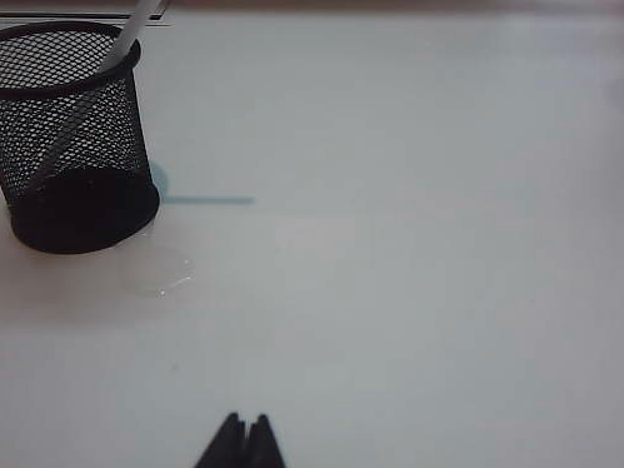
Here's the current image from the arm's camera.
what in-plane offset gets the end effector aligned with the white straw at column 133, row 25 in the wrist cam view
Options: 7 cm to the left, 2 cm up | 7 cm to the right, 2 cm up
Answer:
7 cm to the left, 2 cm up
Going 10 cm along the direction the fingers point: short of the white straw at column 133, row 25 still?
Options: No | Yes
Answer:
Yes
